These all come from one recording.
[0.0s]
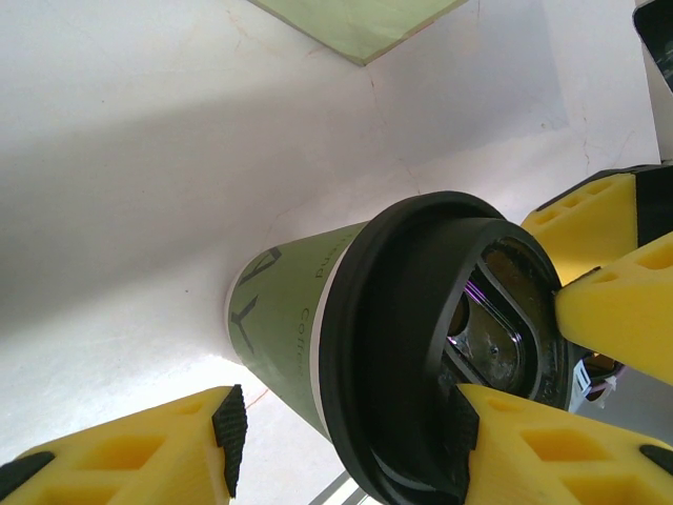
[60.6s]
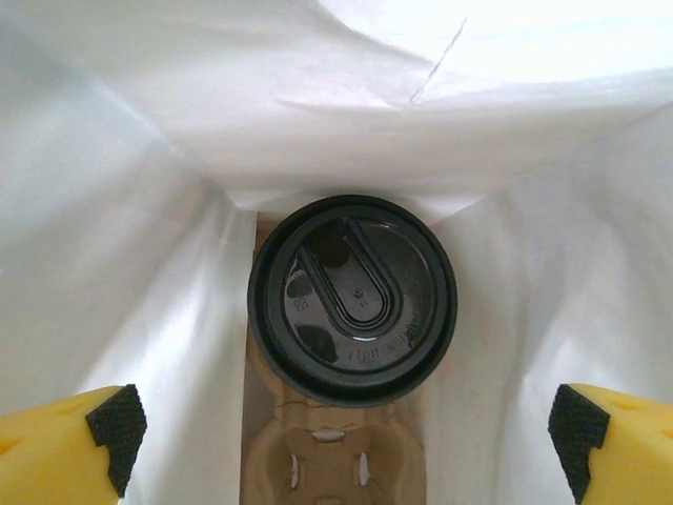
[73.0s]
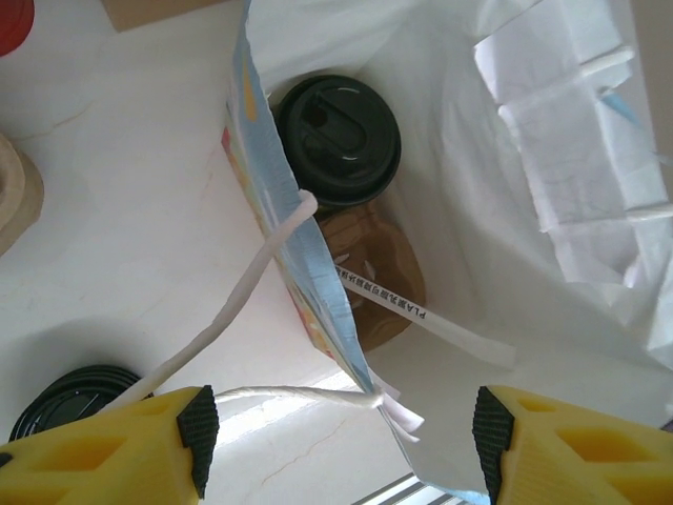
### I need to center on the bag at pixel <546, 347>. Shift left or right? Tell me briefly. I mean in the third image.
Pretty sure it's right.

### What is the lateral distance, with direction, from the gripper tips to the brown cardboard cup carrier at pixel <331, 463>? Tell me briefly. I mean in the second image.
About 0.6 cm left.

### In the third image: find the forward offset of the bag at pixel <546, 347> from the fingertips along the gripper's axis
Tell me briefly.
About 12.6 cm, forward only.

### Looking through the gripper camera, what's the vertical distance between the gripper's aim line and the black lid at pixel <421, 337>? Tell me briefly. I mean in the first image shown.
It's 1.7 cm up.

